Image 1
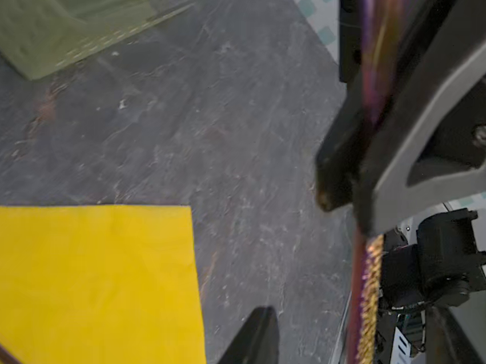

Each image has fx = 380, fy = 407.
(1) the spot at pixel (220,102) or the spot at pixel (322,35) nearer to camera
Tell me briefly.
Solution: The spot at pixel (220,102), I think.
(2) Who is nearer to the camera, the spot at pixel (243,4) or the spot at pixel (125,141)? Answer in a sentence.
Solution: The spot at pixel (125,141) is nearer the lens.
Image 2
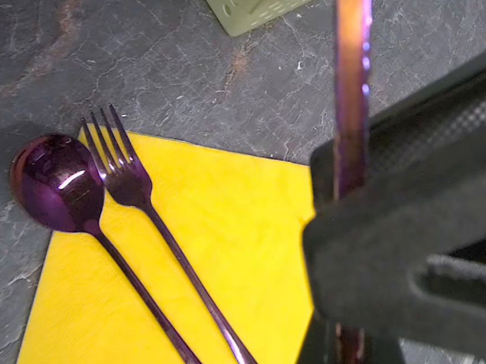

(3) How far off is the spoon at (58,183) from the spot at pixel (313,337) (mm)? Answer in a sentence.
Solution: I get 190 millimeters.
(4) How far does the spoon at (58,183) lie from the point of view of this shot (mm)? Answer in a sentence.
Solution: The spoon at (58,183) sits about 238 millimeters away.
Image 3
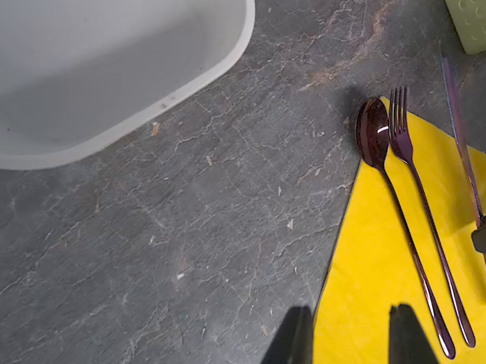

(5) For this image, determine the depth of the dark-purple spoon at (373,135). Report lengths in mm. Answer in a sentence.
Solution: The depth is 287 millimeters.
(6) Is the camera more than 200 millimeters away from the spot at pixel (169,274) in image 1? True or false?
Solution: true
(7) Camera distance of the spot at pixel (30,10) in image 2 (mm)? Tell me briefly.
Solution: Depth: 265 millimeters.
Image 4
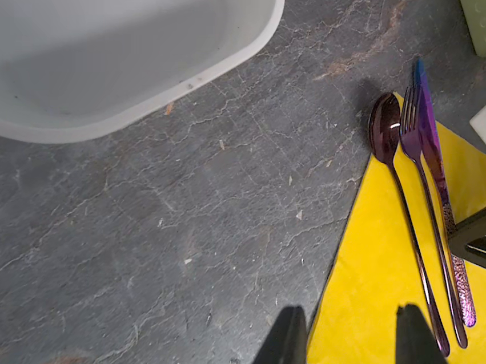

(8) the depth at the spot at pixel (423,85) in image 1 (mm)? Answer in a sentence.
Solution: The camera is 84 millimeters from the spot at pixel (423,85) in image 1.
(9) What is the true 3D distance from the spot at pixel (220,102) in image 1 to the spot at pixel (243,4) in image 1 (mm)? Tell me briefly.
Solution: About 167 millimeters apart.
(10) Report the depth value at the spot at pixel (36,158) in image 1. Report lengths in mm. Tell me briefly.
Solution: Somewhere near 308 millimeters.
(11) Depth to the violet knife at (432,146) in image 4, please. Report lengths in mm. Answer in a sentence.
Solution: The camera is 304 millimeters from the violet knife at (432,146) in image 4.
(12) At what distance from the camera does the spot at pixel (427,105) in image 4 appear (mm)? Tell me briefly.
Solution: Close to 297 millimeters.
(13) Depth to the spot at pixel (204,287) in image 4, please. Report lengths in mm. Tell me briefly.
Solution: Estimated at 268 millimeters.
